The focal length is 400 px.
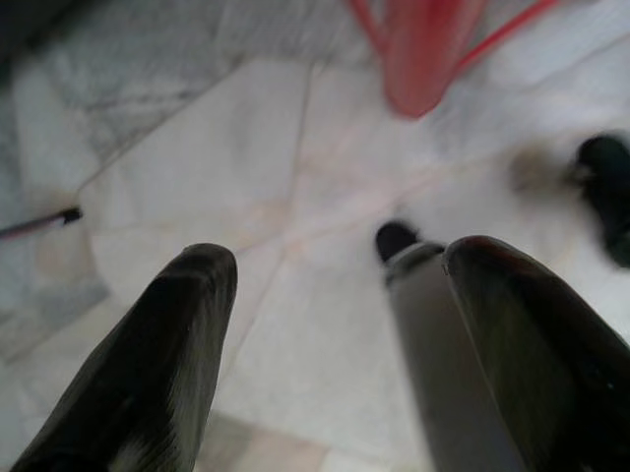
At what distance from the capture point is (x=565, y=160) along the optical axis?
0.580 metres

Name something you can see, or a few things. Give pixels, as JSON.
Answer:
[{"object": "pale floor", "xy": [198, 147]}]

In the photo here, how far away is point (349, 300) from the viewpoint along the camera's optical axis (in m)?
0.662

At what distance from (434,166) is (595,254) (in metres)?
0.275

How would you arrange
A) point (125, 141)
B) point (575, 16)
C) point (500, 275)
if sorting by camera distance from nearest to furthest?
point (500, 275)
point (575, 16)
point (125, 141)

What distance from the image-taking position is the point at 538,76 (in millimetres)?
571

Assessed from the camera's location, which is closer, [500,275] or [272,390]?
[500,275]

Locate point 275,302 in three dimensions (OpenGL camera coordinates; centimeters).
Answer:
(-7.1, -11.8, -68.7)

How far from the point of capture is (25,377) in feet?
2.810

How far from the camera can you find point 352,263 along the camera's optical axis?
0.652 m

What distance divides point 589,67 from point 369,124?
32.1 centimetres

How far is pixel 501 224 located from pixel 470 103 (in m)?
0.190

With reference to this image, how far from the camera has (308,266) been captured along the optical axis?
2.187ft

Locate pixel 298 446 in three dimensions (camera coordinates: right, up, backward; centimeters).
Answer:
(-3.1, -39.3, -72.4)

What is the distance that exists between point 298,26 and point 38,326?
0.793 meters

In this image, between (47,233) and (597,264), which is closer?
(597,264)

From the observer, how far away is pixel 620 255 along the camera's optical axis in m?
0.475

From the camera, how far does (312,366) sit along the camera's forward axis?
0.693 meters
